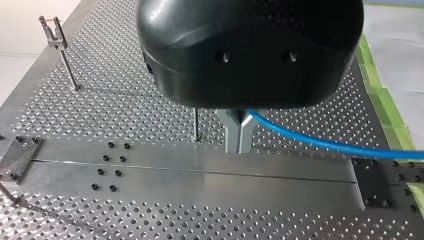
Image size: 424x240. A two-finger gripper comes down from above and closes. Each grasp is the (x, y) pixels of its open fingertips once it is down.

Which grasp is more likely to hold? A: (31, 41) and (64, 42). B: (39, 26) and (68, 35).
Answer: B

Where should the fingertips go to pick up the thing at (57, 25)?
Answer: [[40, 38], [63, 23]]

